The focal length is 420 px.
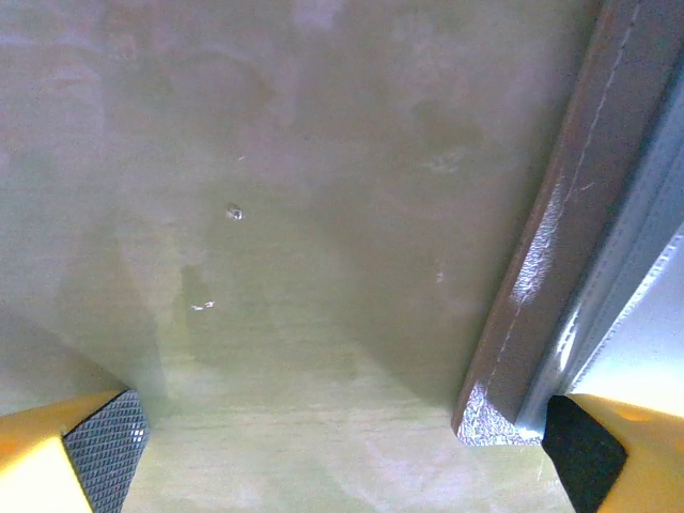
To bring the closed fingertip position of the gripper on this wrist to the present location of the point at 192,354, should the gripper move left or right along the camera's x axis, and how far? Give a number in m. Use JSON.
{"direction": "left", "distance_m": 0.032}

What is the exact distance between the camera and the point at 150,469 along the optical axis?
99mm

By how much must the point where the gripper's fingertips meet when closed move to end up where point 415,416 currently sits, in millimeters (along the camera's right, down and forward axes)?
(16, 7, 1)

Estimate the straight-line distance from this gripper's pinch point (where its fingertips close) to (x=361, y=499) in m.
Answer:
0.035

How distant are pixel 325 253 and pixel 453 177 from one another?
0.027m

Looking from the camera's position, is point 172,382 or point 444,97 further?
point 172,382

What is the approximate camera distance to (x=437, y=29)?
0.065 meters

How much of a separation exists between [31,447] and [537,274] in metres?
0.090

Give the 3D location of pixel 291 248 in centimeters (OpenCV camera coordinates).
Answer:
(-0.9, -0.1, 7.8)

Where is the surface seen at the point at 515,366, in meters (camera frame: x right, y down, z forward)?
(0.035, 0.022, 0.085)

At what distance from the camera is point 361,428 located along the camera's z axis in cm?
9.7

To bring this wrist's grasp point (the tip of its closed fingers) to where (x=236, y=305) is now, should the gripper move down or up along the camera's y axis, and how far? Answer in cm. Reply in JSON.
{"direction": "up", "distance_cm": 2.0}

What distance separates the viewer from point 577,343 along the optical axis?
8.0cm

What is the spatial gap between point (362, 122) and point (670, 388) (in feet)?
0.269

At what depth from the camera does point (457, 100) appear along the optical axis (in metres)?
0.069

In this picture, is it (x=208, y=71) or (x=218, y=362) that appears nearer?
(x=208, y=71)

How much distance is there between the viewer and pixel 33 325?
0.083m

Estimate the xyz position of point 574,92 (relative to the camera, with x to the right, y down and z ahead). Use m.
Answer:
(0.038, -0.027, 0.068)

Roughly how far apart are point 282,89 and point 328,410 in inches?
2.67

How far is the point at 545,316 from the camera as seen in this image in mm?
80

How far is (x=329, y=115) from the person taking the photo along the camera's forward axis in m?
0.069

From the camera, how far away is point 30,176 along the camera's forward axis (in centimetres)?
7.1

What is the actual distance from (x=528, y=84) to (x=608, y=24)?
0.013m
